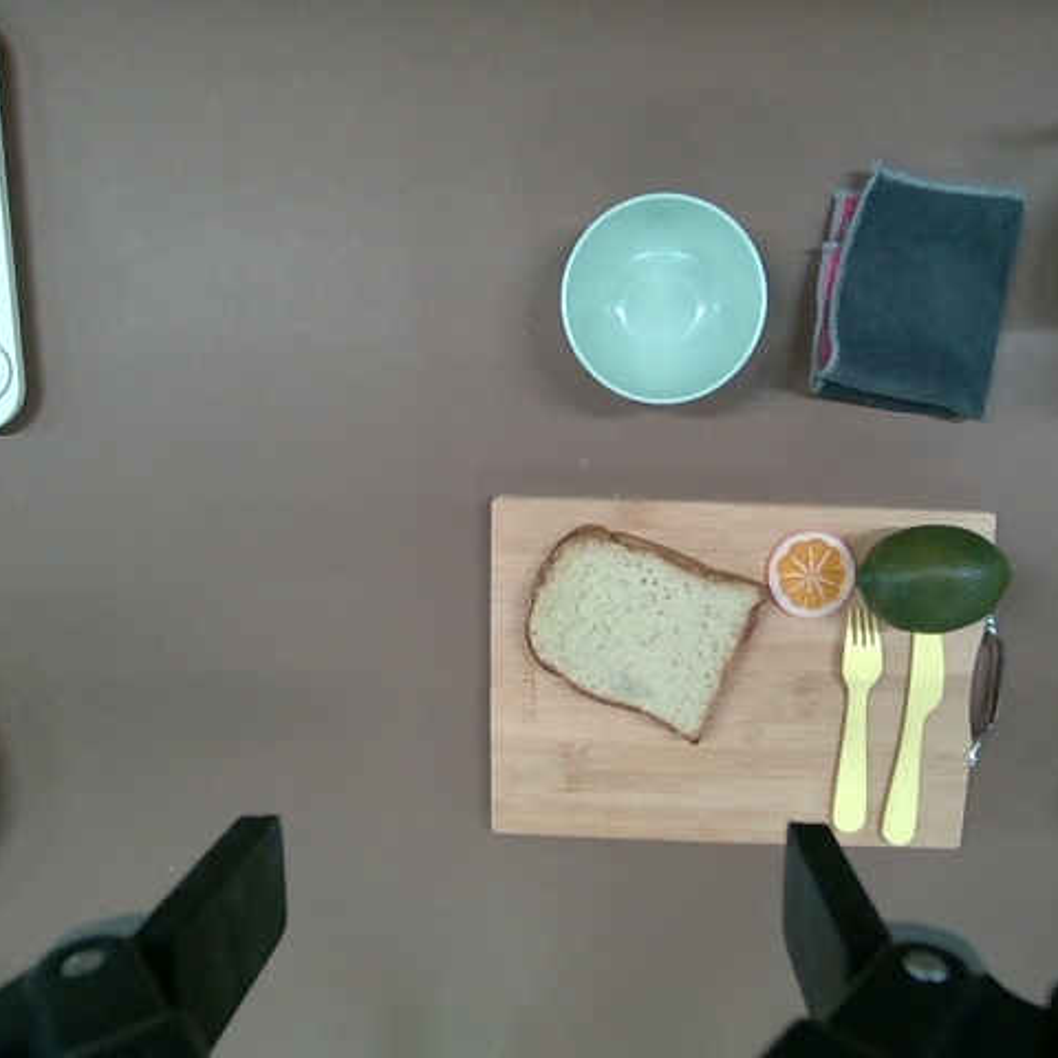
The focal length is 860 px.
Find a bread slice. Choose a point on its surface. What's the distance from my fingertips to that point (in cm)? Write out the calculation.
Where the fingertips would meet: at (542, 842), depth ≈ 16.4 cm
Bread slice: at (644, 627), depth ≈ 55.6 cm
Forward = object depth - fingertip depth = 55.6 - 16.4 = 39.2 cm
Right of the fingertips ≈ 4.1 cm
Down from the fingertips ≈ 0.2 cm
Total distance = √(forward² + right² + down²) = √(39.2² + 4.1² + 0.2²) = 39.4 cm
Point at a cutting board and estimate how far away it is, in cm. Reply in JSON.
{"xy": [580, 765], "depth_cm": 59.2}
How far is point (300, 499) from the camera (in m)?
0.581
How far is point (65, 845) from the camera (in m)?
0.629
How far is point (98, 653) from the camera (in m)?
0.604
